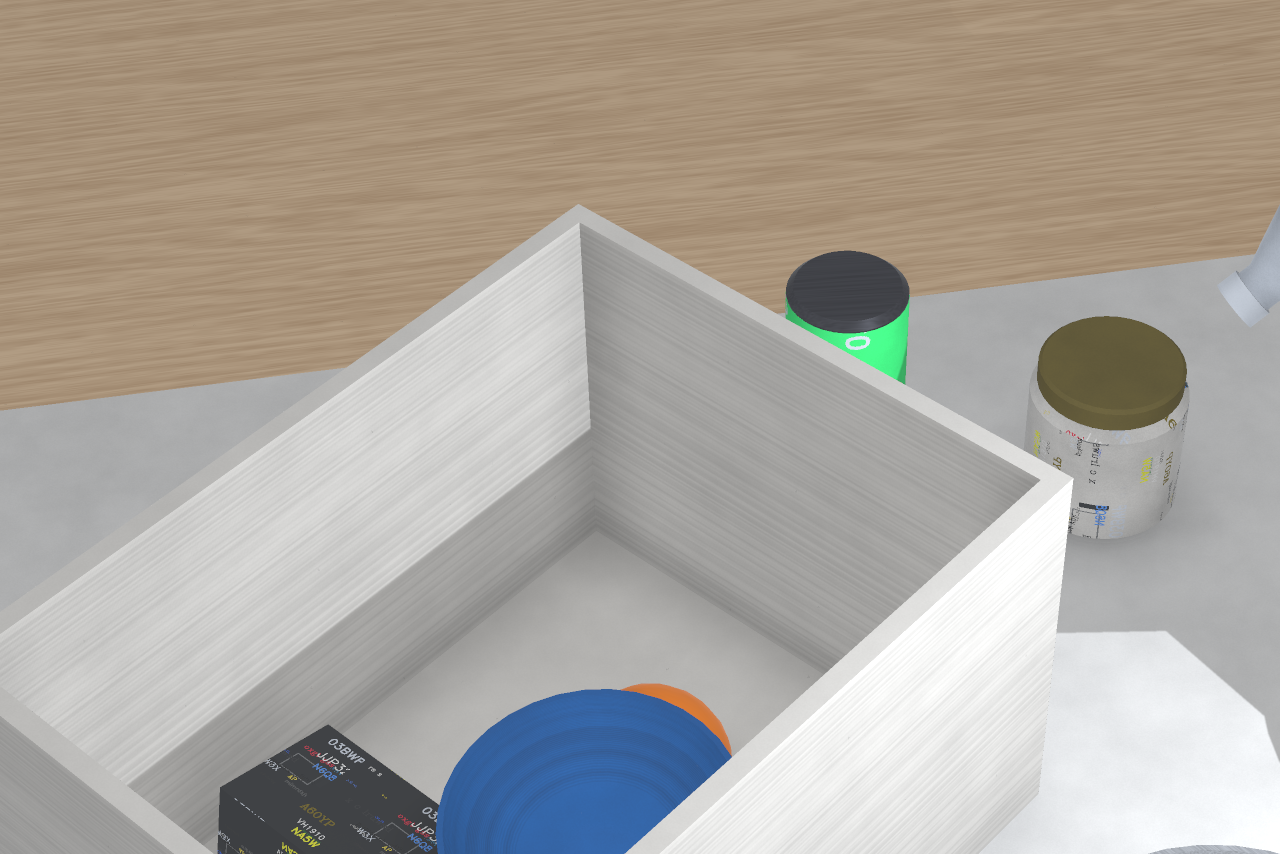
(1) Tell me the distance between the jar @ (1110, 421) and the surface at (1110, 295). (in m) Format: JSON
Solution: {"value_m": 0.23}
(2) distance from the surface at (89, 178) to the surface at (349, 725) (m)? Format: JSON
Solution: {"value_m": 1.86}
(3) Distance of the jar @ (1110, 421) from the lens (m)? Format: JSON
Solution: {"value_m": 1.44}
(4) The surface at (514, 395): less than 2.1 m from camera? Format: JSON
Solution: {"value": true}
